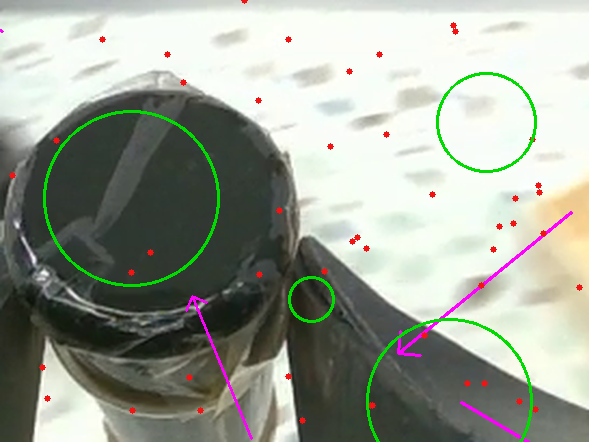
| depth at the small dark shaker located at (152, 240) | 109 mm |
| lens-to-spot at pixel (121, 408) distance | 130 mm |
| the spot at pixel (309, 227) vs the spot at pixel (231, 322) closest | the spot at pixel (231, 322) |
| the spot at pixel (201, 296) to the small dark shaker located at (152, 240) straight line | 10 mm |
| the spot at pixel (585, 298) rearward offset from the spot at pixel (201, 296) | 340 mm |
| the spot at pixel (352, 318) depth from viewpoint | 108 mm |
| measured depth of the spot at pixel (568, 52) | 559 mm |
